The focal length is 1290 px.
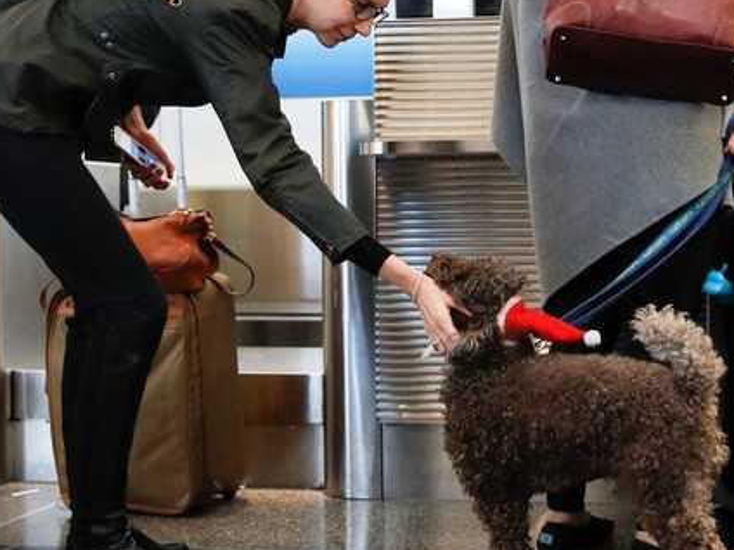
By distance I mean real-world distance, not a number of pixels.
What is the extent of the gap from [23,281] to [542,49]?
2273 millimetres

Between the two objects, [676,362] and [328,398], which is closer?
[676,362]

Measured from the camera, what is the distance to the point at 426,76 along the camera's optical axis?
10.8 feet

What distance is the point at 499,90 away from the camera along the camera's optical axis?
8.12 ft

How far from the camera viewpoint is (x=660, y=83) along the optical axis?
2119 mm

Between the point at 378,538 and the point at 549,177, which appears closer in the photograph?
the point at 549,177

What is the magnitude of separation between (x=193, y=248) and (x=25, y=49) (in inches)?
41.0

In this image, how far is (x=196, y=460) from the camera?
3.27 m

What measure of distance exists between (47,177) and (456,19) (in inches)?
51.7

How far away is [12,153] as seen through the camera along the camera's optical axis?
7.65 feet

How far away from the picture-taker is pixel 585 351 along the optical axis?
7.80 feet

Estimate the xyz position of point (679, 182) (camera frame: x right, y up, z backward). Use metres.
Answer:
(0.53, 0.16, -2.16)

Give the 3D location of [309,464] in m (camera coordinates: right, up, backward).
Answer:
(-0.16, -0.53, -3.67)

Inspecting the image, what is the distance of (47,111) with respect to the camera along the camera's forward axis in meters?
2.34

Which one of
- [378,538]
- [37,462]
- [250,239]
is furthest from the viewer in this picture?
[250,239]

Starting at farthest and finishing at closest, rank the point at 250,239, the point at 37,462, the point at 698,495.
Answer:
the point at 250,239
the point at 37,462
the point at 698,495

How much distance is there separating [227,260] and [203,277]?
266 centimetres

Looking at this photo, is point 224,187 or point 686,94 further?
point 224,187

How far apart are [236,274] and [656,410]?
4218 mm

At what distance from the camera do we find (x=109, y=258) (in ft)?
7.89

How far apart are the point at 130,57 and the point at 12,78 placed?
0.22 metres

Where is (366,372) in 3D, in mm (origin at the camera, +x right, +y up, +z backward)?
(-2, -256, -3401)

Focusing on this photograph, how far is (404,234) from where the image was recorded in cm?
336
